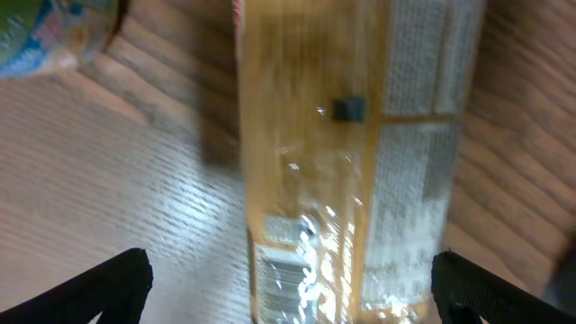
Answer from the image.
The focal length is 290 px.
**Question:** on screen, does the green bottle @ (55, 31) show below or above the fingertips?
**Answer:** above

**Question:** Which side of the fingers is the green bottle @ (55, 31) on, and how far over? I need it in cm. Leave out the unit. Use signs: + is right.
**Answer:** -6.9

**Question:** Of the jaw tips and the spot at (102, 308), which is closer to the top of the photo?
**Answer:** the jaw tips

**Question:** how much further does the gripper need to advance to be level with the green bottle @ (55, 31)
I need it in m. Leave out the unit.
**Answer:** 0.023

